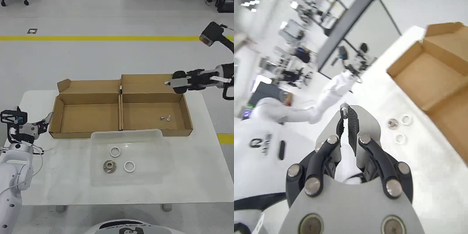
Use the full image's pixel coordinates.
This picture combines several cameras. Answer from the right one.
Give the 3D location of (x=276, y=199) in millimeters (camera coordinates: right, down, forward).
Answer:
(-233, 255, 327)

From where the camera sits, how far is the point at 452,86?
0.398 meters

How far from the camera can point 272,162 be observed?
1.044 feet

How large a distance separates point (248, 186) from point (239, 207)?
63mm

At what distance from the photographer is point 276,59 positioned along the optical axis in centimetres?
516.7

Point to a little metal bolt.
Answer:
[343,110]

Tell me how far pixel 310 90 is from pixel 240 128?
397.2 cm

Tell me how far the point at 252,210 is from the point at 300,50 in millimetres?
3959

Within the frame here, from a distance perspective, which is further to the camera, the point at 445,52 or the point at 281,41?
the point at 281,41

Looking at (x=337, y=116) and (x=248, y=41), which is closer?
(x=337, y=116)

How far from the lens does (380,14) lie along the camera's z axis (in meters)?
0.756

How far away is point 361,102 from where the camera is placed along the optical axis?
2.551 feet

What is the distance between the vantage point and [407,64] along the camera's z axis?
0.571 metres

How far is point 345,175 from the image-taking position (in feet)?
1.707

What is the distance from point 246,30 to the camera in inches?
171.06

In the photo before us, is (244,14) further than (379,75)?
Yes

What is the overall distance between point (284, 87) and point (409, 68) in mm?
5411

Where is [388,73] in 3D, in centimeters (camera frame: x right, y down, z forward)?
(20.0, -24.4, 58.9)
